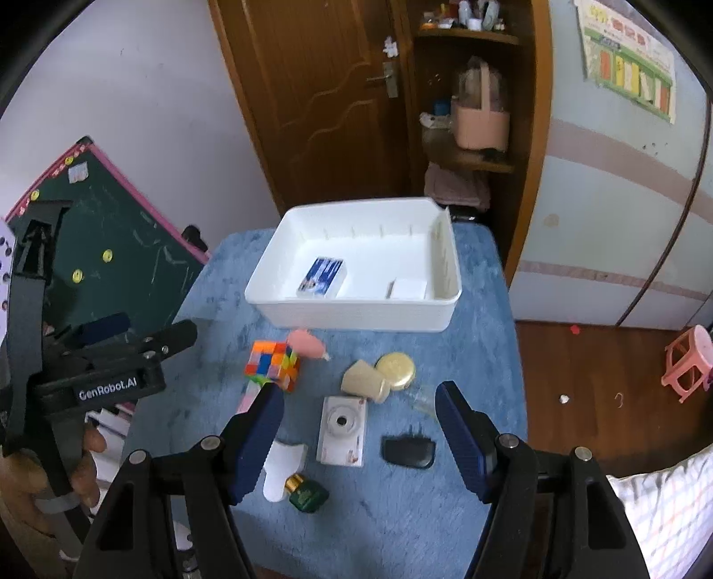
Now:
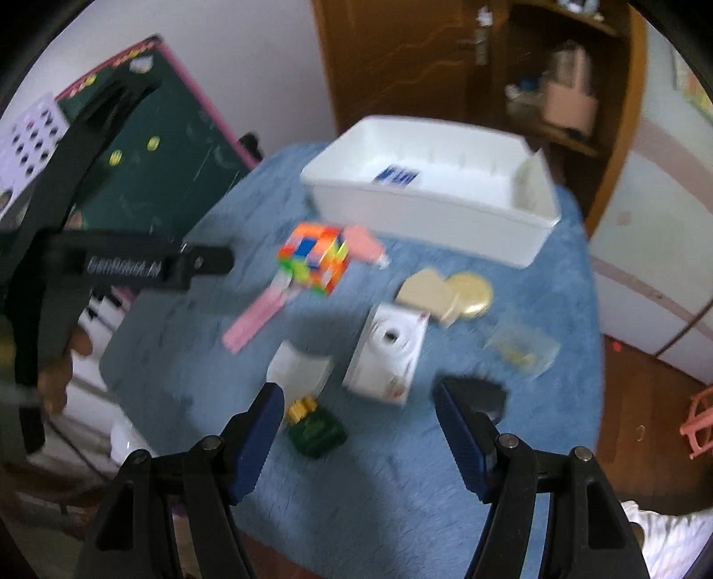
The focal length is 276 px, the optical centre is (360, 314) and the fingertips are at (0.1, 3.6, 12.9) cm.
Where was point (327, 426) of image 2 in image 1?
[313, 491]
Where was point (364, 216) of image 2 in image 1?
[303, 321]
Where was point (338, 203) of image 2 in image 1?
[280, 314]
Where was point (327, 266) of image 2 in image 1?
[285, 374]
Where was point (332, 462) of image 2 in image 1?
[324, 512]
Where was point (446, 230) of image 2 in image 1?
[370, 320]
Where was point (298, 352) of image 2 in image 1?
[281, 444]
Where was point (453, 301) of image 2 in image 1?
[382, 385]
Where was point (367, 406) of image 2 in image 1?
[337, 470]
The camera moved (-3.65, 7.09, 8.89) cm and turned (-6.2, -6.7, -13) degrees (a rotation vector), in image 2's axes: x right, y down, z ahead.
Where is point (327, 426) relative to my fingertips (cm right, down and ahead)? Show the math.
In image 1: (313, 491)
Lens distortion: too large to triangulate
Depth by eye ≈ 19.3 cm
Right of the camera ≈ -2.5 cm
Down from the camera ≈ 8.3 cm
Offset = (right, down, depth) - fingertips = (-2.5, 8.3, 19.3) - (0.1, 3.6, 12.9) = (-2.6, 4.7, 6.4) cm
Would closing now pinch that exact spot? no
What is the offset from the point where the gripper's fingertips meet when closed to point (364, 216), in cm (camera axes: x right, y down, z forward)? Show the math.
In image 1: (303, 321)
Lens distortion: too large to triangulate
Depth by eye ≈ 32.6 cm
Right of the camera ≈ 0.5 cm
Down from the camera ≈ -12.1 cm
Offset = (right, down, depth) - fingertips = (0.5, -12.1, 32.6) - (0.1, 3.6, 12.9) = (0.4, -15.7, 19.7) cm
Would closing now pinch that exact spot? no
